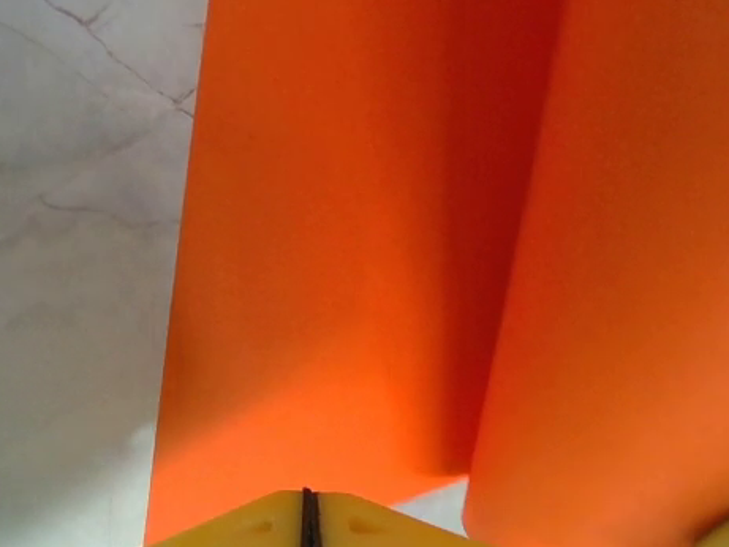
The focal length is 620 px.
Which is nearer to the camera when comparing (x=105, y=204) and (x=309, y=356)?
(x=105, y=204)

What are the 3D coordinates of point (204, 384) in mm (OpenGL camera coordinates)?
(-26, -18, -100)

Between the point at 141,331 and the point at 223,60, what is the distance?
0.04 metres

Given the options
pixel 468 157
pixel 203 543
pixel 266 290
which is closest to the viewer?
pixel 203 543

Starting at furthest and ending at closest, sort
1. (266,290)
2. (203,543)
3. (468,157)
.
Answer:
1. (468,157)
2. (266,290)
3. (203,543)

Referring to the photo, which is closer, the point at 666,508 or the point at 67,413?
the point at 67,413

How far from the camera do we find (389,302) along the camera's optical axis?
12.4 centimetres

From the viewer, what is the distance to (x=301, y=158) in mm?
98

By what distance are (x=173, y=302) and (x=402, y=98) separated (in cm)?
5.2

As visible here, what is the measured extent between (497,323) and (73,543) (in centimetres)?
10.1

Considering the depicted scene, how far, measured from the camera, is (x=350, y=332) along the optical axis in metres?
0.12

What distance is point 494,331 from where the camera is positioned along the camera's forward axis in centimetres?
15.1

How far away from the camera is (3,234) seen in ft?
0.24

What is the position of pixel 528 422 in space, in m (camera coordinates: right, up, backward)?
(0.033, -0.031, -0.130)

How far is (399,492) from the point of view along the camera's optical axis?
15.0 cm

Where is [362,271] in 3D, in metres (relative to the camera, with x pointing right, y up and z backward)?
(0.000, 0.000, -0.115)

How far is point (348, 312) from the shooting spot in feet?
0.38

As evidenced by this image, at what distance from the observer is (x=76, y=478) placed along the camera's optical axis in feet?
0.29

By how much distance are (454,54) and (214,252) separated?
56 mm

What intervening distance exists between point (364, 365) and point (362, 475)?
0.03 m

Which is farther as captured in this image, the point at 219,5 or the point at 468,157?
the point at 468,157

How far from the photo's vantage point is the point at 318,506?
0.271 ft

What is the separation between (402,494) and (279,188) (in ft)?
0.29
